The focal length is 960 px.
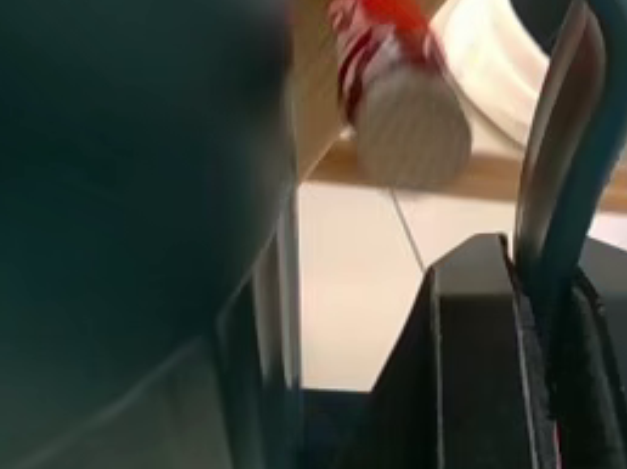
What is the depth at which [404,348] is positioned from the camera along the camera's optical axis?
7.5cm

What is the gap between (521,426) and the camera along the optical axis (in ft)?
0.209

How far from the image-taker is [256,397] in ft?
0.309

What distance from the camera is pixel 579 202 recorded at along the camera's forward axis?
7.4 cm

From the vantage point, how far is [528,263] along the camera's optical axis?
0.080 meters

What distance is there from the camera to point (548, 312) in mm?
81

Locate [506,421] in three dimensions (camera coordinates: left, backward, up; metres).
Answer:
(-0.013, -0.064, -0.013)

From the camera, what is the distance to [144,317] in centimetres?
7.5

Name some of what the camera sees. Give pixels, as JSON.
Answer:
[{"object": "red-tipped peg", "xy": [390, 81]}]

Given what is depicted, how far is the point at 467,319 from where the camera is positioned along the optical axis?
0.073 metres
